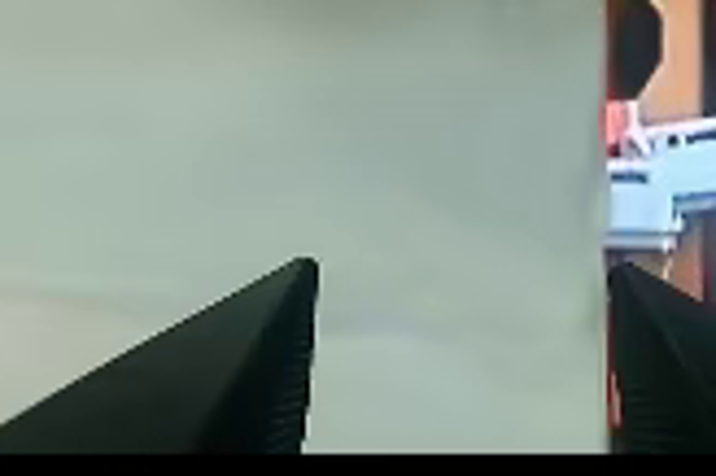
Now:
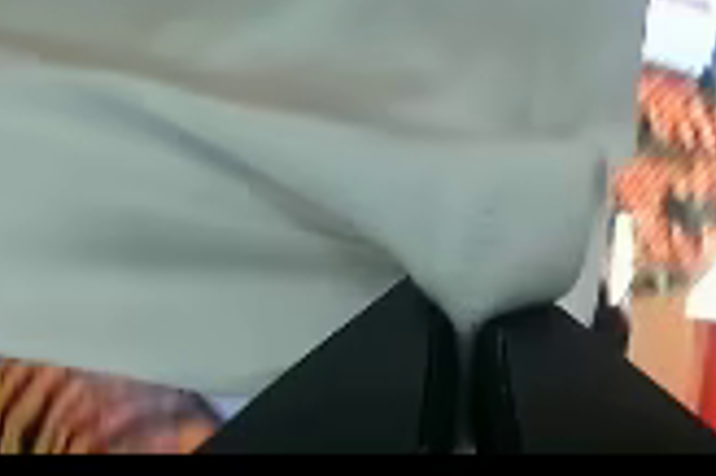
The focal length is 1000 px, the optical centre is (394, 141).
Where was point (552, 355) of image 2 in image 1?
on the gripper
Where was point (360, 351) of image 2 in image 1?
on the gripper
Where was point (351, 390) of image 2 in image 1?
on the gripper
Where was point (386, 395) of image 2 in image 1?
on the gripper
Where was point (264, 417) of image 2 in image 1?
on the gripper
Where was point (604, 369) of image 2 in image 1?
on the gripper
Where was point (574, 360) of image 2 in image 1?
on the gripper
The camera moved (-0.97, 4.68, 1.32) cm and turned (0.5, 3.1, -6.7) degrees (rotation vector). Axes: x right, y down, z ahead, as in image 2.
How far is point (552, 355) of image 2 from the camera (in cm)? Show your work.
In image 1: it moves with the camera, so can't triangulate
Depth by eye ≈ 12.3 cm
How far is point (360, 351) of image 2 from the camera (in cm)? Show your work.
In image 1: it moves with the camera, so can't triangulate
Depth by eye ≈ 12.3 cm
